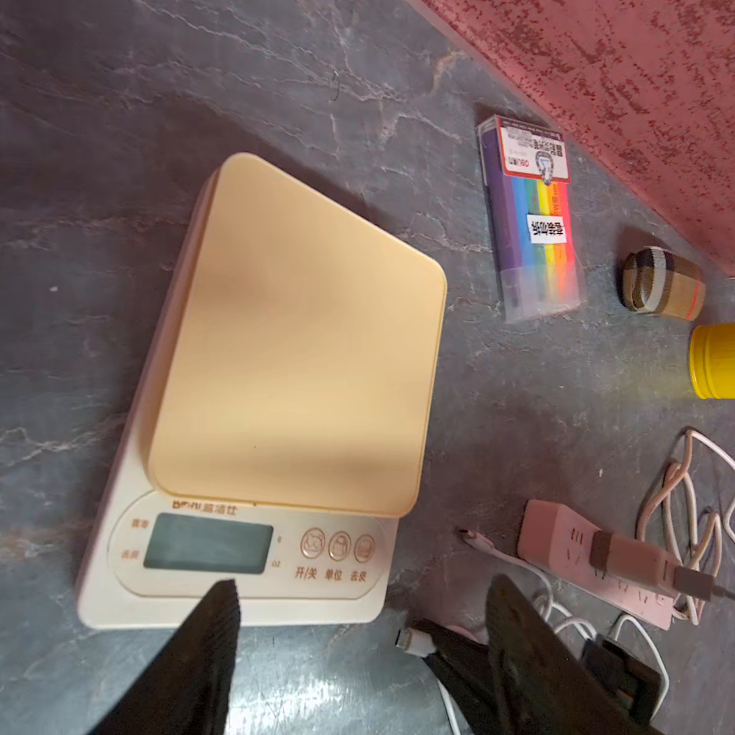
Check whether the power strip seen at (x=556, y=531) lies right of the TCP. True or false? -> True
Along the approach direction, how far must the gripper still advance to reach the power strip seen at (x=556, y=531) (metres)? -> 0.145
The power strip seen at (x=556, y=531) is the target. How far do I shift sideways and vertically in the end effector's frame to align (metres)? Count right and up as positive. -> (0.136, -0.140)
